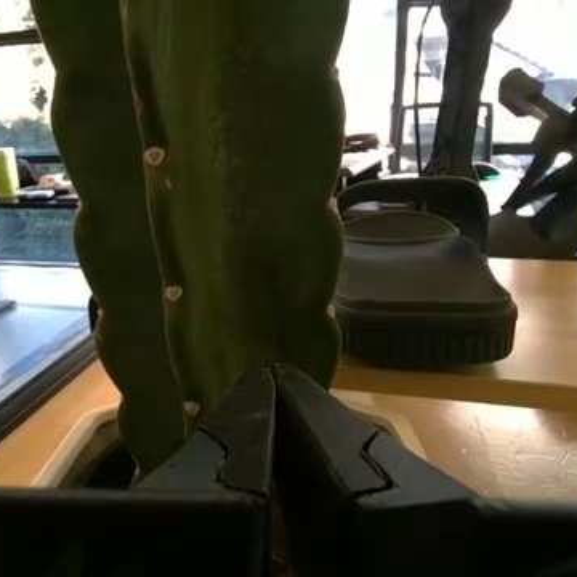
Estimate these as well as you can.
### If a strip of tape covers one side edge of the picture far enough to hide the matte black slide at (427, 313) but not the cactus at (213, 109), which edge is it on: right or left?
Right.

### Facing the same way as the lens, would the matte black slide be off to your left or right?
Right.

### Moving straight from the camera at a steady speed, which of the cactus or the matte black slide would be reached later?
The matte black slide.

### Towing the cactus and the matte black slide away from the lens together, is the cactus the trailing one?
Yes.

